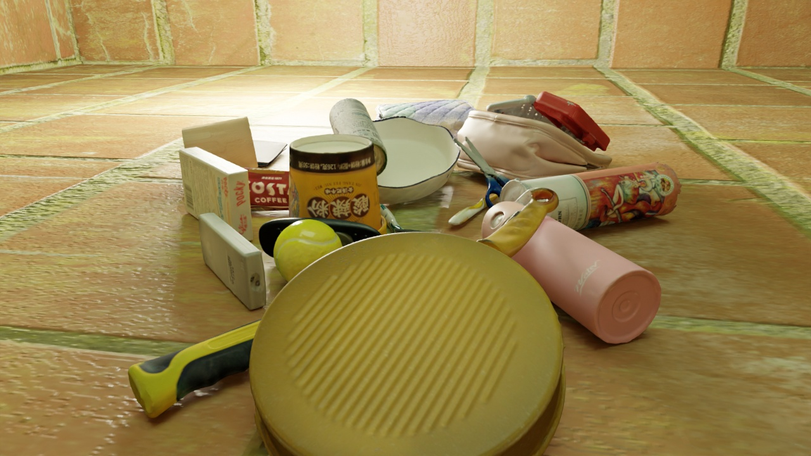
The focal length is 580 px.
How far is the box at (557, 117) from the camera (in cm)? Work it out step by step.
Edges: (488, 105), (606, 148)
Physical size parallel to the image plane ≈ 20.6 cm
Size in the image = √((606 - 488)² + (148 - 105)²) = 126 px
Depth = focal length · physical size / size in the image = 580 · 20.6 / 126 = 94.8 cm
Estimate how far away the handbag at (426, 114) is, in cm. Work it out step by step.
Edges: (378, 105), (462, 125)
Physical size parallel to the image plane ≈ 16.8 cm
Size in the image = √((462 - 378)² + (125 - 105)²) = 86 px
Depth = focal length · physical size / size in the image = 580 · 16.8 / 86 = 113.3 cm
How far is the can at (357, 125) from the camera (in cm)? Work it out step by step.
Edges: (331, 107), (387, 161)
Physical size parallel to the image plane ≈ 10.5 cm
Size in the image = √((387 - 331)² + (161 - 107)²) = 78 px
Depth = focal length · physical size / size in the image = 580 · 10.5 / 78 = 78.1 cm
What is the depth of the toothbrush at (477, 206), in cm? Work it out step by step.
Edges: (448, 223), (499, 190)
Physical size parallel to the image plane ≈ 8.1 cm
Size in the image = √((499 - 448)² + (223 - 190)²) = 61 px
Depth = focal length · physical size / size in the image = 580 · 8.1 / 61 = 77.0 cm
